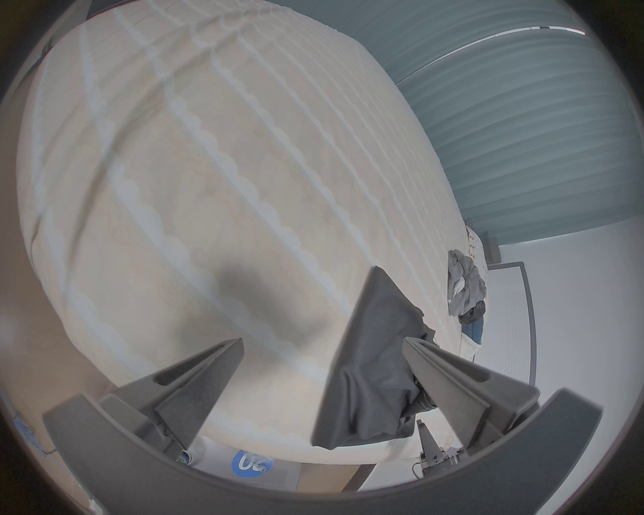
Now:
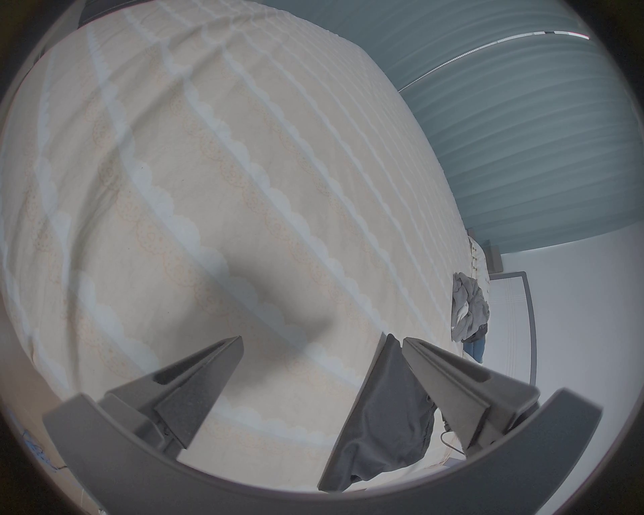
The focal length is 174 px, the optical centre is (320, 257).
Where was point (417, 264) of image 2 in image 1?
[409, 222]
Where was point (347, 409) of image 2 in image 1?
[341, 339]
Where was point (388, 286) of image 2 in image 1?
[379, 228]
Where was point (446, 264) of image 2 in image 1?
[440, 237]
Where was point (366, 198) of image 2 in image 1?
[357, 152]
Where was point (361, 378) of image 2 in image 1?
[355, 308]
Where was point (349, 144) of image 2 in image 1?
[343, 111]
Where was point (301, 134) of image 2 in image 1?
[302, 97]
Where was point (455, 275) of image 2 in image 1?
[450, 252]
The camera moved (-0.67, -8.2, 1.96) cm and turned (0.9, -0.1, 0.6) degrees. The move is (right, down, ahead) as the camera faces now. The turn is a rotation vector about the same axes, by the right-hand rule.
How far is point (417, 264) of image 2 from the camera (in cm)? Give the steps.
Match in image 1: (409, 222)
Lens distortion: too large to triangulate
Depth ≈ 31.6 cm
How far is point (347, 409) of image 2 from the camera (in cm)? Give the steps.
Match in image 1: (341, 339)
Lens distortion: too large to triangulate
Depth ≈ 15.9 cm
